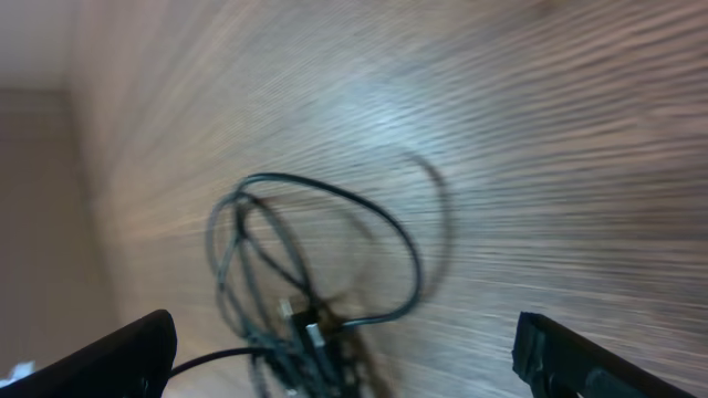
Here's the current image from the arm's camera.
The z-distance from the camera to the surface at <653, 148> is 9.8 centimeters.
Seen from the camera, the surface at <174, 287> lies at a depth of 44.9 centimeters.
Taking depth into account, the surface at <474, 149> and the surface at <422, 51> are 4.5 centimeters apart.
The surface at <635, 90> and the surface at <694, 194> sit about 3.2 centimeters from each other.
From the lens, the surface at <635, 90> is about 9.9 centimeters away.
The depth of the surface at <422, 51> is 14.4 centimeters.
Along the camera's viewing axis, the surface at <694, 194> is 9.4 centimeters out.
The surface at <474, 149> has a depth from the camera of 13.6 centimeters.
